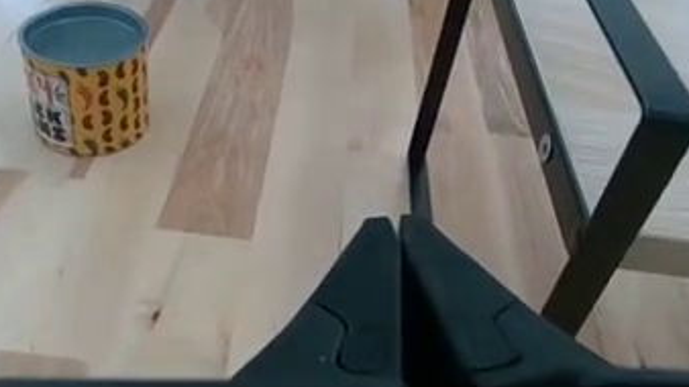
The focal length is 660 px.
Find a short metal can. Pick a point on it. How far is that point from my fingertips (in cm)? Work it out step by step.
Where the fingertips would meet: pixel (385, 248), depth ≈ 10.9 cm
Short metal can: pixel (84, 37), depth ≈ 36.3 cm
Ahead = object depth - fingertip depth = 36.3 - 10.9 = 25.4 cm
Right of the fingertips ≈ -14.1 cm
Down from the fingertips ≈ -7.3 cm
Straight-line distance = √(ahead² + right² + down²) = √(25.4² + (-14.1)² + (-7.3)²) = 30.0 cm
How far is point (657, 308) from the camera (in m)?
0.328
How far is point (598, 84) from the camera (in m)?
0.193
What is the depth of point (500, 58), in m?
0.495
